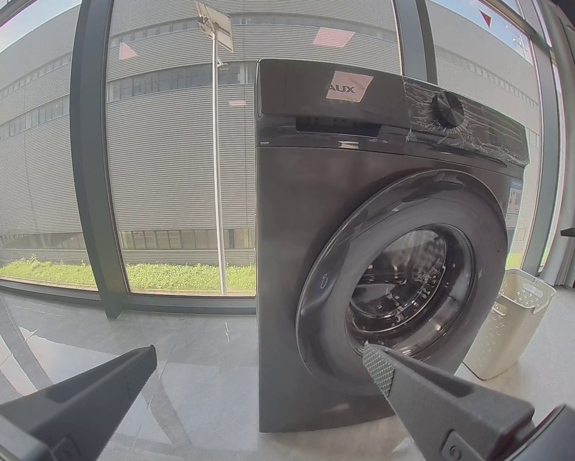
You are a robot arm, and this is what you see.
Which is the more distant of the spot at pixel (309,208) and the spot at pixel (357,55)? Answer in a sentence.
Answer:
Between the spot at pixel (309,208) and the spot at pixel (357,55), the greater distance from the camera belongs to the spot at pixel (357,55).
What's farther from the viewpoint: the spot at pixel (291,391) or the spot at pixel (86,240)? Answer in a sentence.
Answer:
In this photo, of the spot at pixel (291,391) and the spot at pixel (86,240), the more distant one is the spot at pixel (86,240).
Is the spot at pixel (282,419) further away from the camera than the spot at pixel (402,73)? Return a boolean.
Answer:
false
How distant is the spot at pixel (402,73) from the spot at pixel (86,240)? Answer in a sentence.
Answer:
The 3D distance between the spot at pixel (86,240) and the spot at pixel (402,73) comes to 1.632 m.
In the actual world, the spot at pixel (282,419) is how far from the spot at pixel (309,208)? Answer in a sentence.
Answer:
The direct distance between the spot at pixel (282,419) and the spot at pixel (309,208) works out to 0.534 m.
Estimate how far from the lens the spot at pixel (200,101) is. Answer in a sentence.
Answer:
Seen from the camera, the spot at pixel (200,101) lies at a depth of 0.794 m.
Distance from the spot at pixel (357,55) to the spot at pixel (200,101)? Answer in a sentence.
Answer:
The segment joining the spot at pixel (200,101) and the spot at pixel (357,55) has a length of 0.709 m.
